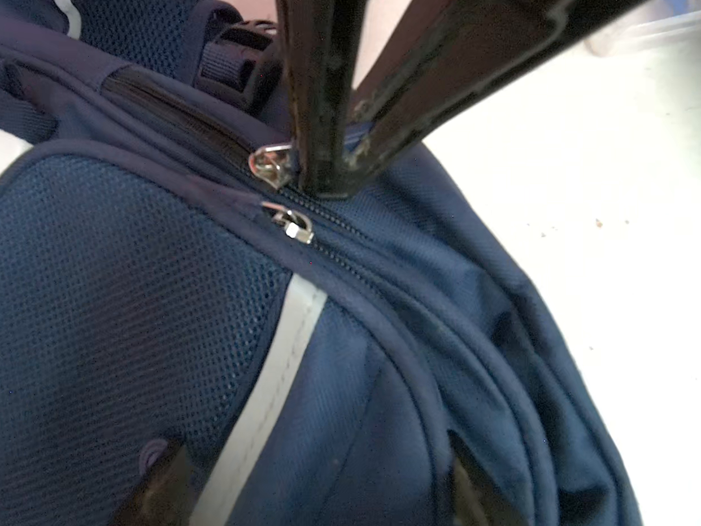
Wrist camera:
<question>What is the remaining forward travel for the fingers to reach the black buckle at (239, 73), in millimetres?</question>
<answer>88</answer>
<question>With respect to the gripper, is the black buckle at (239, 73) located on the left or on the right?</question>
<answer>left</answer>
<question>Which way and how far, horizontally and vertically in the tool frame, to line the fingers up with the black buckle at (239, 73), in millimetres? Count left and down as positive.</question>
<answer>(+20, -79)</answer>
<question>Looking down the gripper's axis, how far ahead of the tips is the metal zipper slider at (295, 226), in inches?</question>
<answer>1.2</answer>
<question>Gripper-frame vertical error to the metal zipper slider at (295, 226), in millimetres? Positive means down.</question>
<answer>-47</answer>
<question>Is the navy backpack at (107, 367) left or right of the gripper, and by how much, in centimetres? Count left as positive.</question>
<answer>+5.3</answer>
